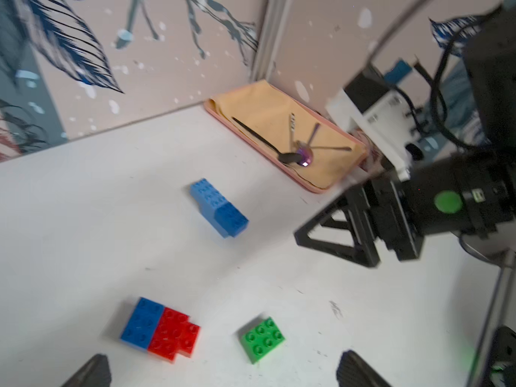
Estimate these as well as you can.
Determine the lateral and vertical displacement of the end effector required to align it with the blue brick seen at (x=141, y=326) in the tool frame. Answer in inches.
left: 3.6 inches, then down: 5.6 inches
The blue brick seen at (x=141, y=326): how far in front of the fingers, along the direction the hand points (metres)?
about 0.142 metres
